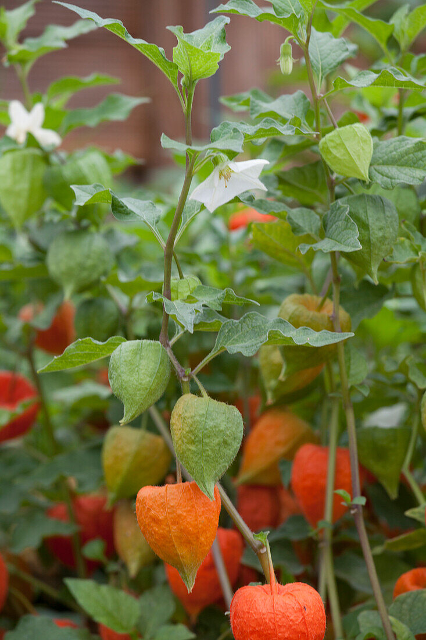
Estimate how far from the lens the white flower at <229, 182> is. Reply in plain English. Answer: Seen from the camera, the white flower at <229, 182> lies at a depth of 19.5 inches.
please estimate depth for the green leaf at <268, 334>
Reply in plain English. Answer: Measured from the camera, the green leaf at <268, 334> is 18.4 inches away.
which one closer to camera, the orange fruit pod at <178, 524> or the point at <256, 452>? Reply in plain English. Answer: Between the orange fruit pod at <178, 524> and the point at <256, 452>, the one that comes first in depth is the orange fruit pod at <178, 524>.
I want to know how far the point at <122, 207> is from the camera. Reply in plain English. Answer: In camera coordinates, the point at <122, 207> has a depth of 19.4 inches.
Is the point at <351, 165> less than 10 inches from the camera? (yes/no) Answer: No.
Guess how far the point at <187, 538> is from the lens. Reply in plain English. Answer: From the viewpoint of this photo, the point at <187, 538> is 18.0 inches away.
